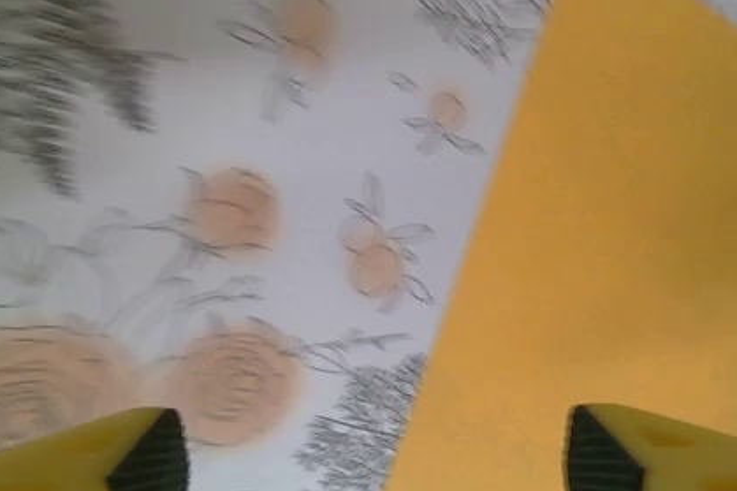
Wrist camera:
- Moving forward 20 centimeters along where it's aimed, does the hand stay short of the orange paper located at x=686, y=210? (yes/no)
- No
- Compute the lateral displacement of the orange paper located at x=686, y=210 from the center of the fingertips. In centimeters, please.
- 9.9 centimeters right
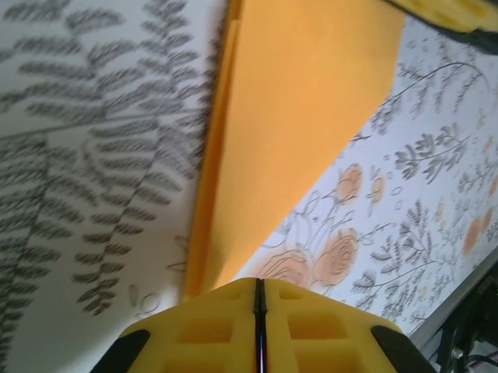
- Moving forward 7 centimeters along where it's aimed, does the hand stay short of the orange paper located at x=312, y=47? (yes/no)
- No
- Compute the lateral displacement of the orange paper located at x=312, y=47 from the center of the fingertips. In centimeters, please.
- 1.8 centimeters right
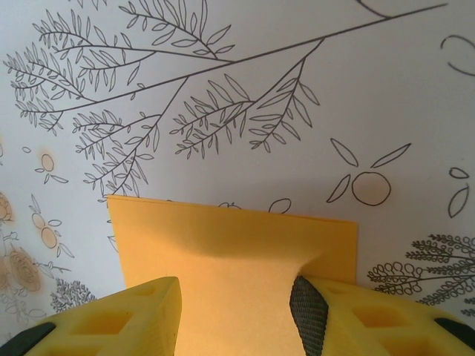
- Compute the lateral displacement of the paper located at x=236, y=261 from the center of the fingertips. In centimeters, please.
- 0.2 centimeters left
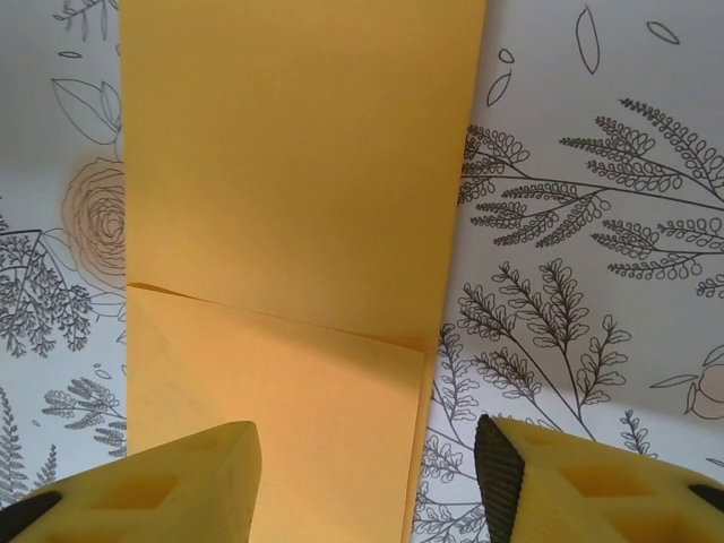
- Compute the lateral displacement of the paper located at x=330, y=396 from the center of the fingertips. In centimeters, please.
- 1.1 centimeters left
